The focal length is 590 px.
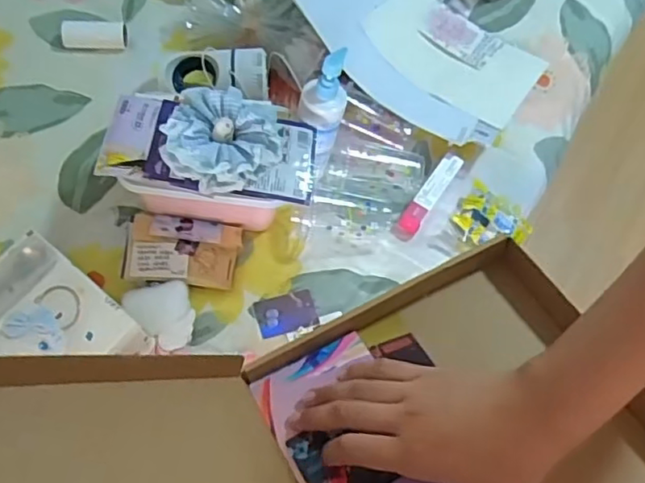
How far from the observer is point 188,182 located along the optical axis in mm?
721

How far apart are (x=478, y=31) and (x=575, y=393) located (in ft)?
2.78

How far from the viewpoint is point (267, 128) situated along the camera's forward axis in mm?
724

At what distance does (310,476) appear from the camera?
43.1 centimetres

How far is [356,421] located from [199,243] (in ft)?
1.60

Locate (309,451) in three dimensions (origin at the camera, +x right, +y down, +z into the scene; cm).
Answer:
(-1.0, 15.5, 43.8)

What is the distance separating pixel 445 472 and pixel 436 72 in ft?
2.52

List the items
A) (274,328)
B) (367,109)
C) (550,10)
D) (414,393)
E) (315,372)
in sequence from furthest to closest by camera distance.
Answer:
(550,10)
(367,109)
(274,328)
(315,372)
(414,393)

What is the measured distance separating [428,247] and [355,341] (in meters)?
0.46

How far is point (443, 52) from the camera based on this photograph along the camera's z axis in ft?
3.37

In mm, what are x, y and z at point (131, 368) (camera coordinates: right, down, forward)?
(-123, 81, 373)

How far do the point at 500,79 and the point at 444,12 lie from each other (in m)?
0.16

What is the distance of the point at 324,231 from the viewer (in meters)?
0.89

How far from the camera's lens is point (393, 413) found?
1.307ft

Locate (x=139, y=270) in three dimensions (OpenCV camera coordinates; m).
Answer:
(-0.256, 0.040, 0.813)

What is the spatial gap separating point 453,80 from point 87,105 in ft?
1.98

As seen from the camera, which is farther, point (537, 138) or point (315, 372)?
point (537, 138)

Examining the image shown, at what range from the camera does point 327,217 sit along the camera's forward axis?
0.91m

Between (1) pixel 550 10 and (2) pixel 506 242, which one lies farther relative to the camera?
(1) pixel 550 10

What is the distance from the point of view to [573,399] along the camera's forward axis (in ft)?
1.21

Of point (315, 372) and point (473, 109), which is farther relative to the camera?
point (473, 109)

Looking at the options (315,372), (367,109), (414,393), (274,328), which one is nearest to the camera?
(414,393)

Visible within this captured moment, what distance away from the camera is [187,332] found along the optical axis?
789mm
